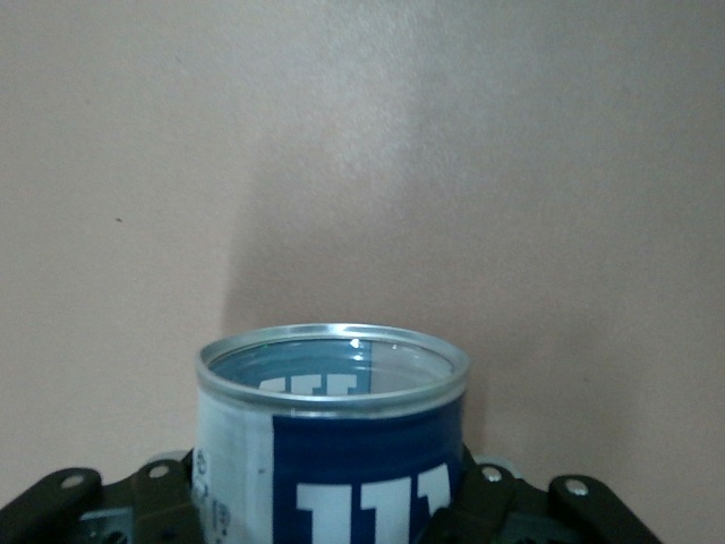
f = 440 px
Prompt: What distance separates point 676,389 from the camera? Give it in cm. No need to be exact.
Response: 15 centimetres

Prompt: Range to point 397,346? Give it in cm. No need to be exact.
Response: 15 centimetres

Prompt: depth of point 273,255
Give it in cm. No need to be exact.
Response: 16 centimetres

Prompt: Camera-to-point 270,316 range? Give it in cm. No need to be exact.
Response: 17 centimetres

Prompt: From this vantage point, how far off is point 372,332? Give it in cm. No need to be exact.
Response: 15 centimetres

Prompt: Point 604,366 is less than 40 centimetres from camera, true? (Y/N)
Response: Y

